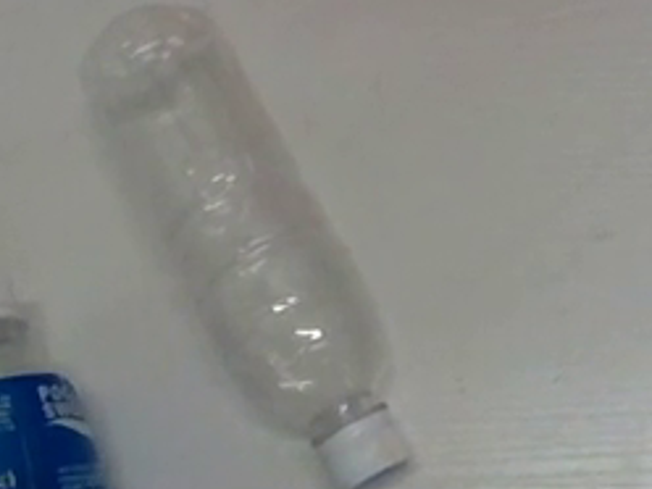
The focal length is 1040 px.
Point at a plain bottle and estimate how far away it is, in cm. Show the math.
Location: (201, 159)
Opposite edges: (186, 283), (318, 208)
Size in the image = √((318 - 186)² + (283 - 208)²) = 152 px
Physical size ≈ 6.5 cm
Depth = focal length × physical size / size in the image = 1040 × 6.5 / 152 = 44.5 cm
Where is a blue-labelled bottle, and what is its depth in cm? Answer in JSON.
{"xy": [14, 416], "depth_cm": 38.6}
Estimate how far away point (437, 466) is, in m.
0.41
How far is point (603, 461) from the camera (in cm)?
39.5
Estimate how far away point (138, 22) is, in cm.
47.6
